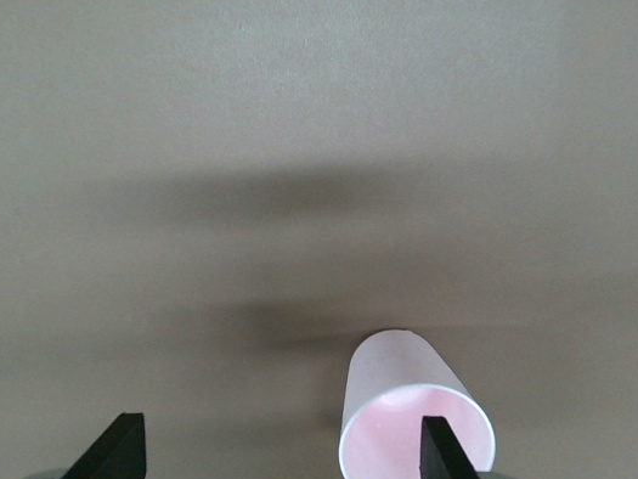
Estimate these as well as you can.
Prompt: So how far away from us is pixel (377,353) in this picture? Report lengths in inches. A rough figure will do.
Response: 10in

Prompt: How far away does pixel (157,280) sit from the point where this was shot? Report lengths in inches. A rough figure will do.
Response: 11in

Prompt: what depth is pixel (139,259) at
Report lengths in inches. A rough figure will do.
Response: 11in

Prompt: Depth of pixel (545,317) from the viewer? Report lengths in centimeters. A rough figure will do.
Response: 30cm

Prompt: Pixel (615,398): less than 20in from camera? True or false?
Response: True

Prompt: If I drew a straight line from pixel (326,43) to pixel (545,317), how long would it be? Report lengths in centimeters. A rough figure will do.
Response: 21cm

